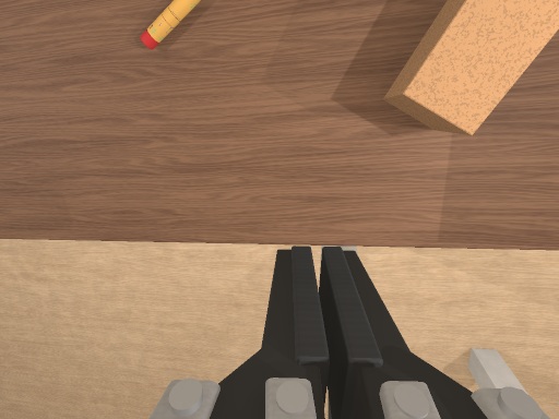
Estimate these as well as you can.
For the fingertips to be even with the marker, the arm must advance 278 mm.
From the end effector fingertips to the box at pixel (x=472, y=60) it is 222 mm.
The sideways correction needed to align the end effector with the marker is 137 mm to the left.
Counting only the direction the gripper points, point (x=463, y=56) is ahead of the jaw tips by 165 mm.
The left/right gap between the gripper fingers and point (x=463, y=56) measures 123 mm to the right.
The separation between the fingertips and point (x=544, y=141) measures 346 mm.
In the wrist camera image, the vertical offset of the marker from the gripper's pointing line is 126 mm up.
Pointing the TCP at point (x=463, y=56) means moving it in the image up.
